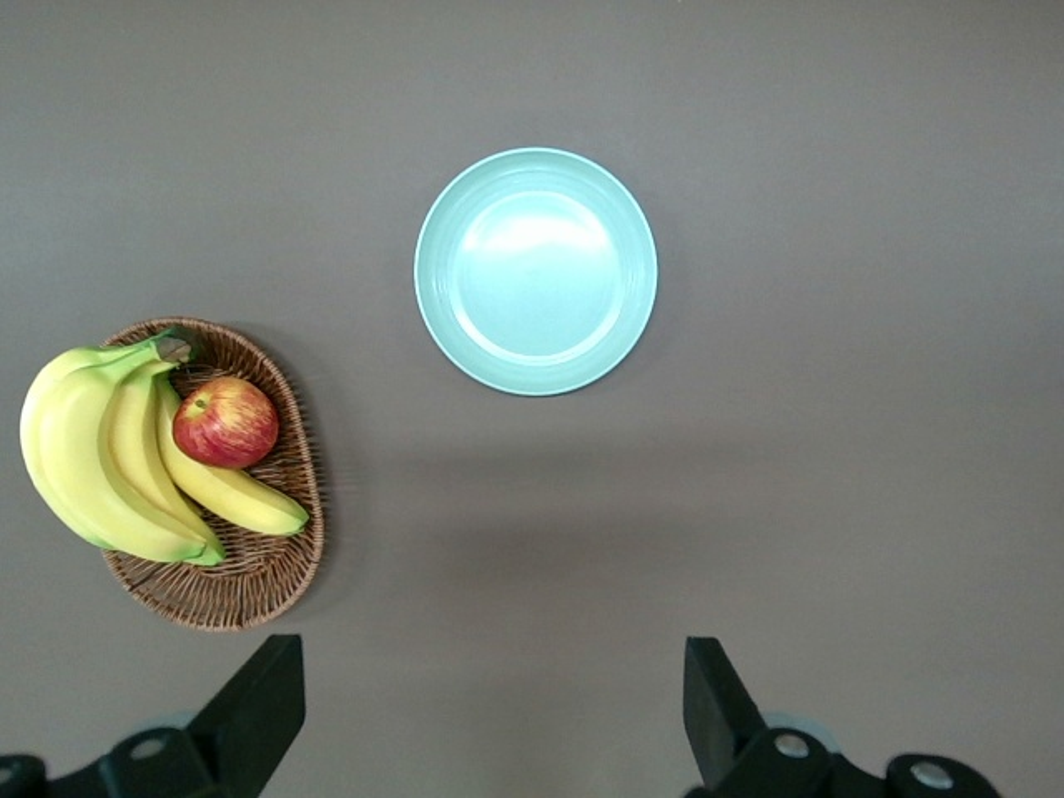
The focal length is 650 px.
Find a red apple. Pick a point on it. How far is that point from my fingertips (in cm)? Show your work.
Where the fingertips would meet: pixel (496, 649), depth ≈ 16.4 cm
Red apple: pixel (226, 424), depth ≈ 49.9 cm
Forward = object depth − fingertip depth = 49.9 − 16.4 = 33.5 cm
Right of the fingertips ≈ -23.1 cm
Down from the fingertips ≈ -4.8 cm
Straight-line distance = √(forward² + right² + down²) = √(33.5² + (-23.1)² + (-4.8)²) = 41.0 cm
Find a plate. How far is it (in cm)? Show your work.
Pixel: (534, 258)
Edges: (535, 148), (535, 394)
Size in pixels = 394 − 148 = 246 px
Real size ≈ 19.8 cm
Distance = focal length × real size / size in pixels = 650 × 19.8 / 246 = 52.3 cm
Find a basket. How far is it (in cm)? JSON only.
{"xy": [238, 594], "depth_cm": 57.8}
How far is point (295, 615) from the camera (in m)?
0.596
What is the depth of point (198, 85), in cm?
53.2
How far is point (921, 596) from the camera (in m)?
0.573
